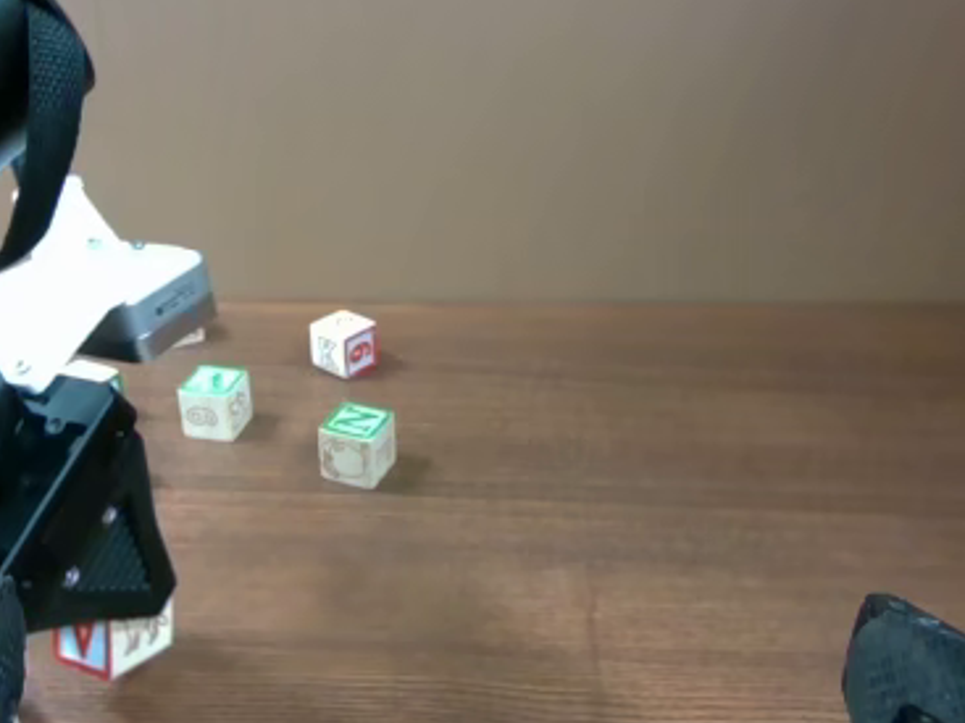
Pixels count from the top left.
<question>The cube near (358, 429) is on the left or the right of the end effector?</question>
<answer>left</answer>
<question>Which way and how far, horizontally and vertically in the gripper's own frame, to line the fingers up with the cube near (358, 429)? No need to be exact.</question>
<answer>left 4cm, then down 15cm</answer>
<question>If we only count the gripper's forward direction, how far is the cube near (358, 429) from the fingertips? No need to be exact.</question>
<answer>about 29cm</answer>
